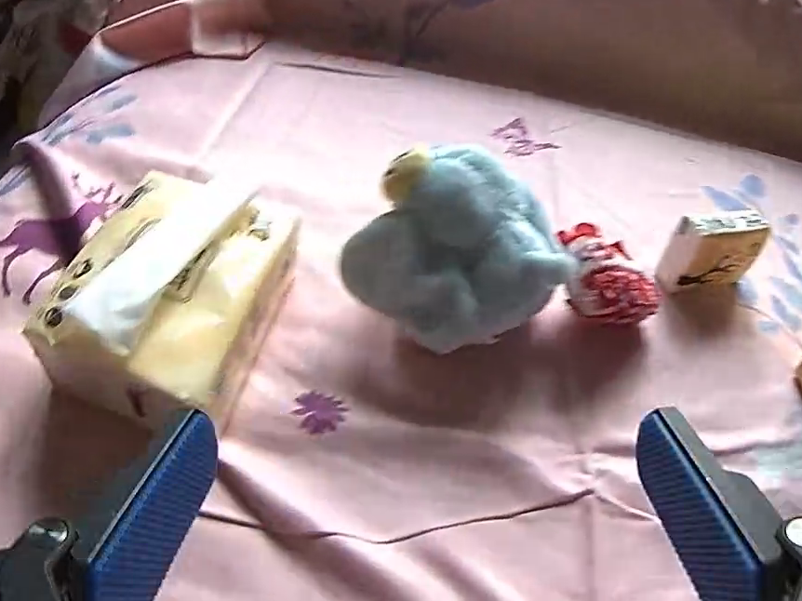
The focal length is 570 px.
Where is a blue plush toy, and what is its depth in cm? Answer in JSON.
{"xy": [453, 246], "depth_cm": 26.1}
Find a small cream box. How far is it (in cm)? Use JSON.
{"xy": [710, 250], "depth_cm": 32.4}
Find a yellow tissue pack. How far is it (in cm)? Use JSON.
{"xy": [171, 301], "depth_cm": 21.6}
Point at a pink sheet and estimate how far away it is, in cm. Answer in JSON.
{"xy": [431, 580], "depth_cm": 20.0}
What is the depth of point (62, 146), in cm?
34.6
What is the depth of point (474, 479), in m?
0.24
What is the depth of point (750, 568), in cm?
6.3
